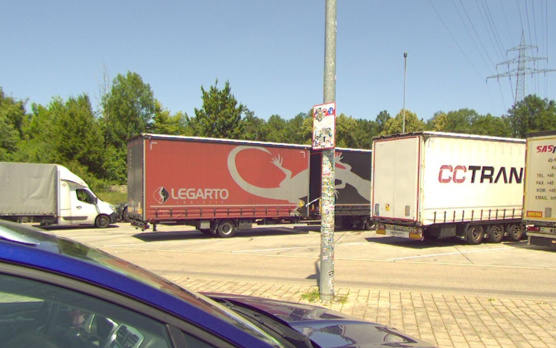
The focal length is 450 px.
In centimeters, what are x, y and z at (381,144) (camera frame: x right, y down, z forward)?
(396, -106, 1759)

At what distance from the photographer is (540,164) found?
1608 cm

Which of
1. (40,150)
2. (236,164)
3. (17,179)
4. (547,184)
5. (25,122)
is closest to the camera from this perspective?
(547,184)

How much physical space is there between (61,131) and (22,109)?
1235 centimetres

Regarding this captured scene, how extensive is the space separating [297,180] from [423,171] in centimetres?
649

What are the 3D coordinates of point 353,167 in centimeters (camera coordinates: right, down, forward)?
(370, -27, 2249)

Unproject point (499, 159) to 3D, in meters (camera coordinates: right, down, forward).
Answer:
(8.87, -0.53, 18.38)

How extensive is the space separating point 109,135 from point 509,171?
3839cm

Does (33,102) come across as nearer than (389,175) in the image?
No

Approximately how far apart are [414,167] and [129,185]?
1117 centimetres

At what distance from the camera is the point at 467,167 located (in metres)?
17.3

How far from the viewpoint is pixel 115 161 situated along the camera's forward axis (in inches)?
1581

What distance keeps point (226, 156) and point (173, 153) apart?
232 cm

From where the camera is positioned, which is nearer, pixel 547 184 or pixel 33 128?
pixel 547 184

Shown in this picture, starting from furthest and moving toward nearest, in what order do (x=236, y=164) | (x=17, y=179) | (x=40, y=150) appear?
1. (x=40, y=150)
2. (x=17, y=179)
3. (x=236, y=164)

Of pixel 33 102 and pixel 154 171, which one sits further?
pixel 33 102

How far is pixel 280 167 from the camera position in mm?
20483

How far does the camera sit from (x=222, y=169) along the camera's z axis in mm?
19009

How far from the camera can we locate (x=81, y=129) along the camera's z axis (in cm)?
3710

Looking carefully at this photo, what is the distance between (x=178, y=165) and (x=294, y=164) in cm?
558

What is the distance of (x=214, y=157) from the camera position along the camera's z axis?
739 inches

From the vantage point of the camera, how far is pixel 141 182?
1722 cm

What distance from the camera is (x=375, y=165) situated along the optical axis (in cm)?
1777
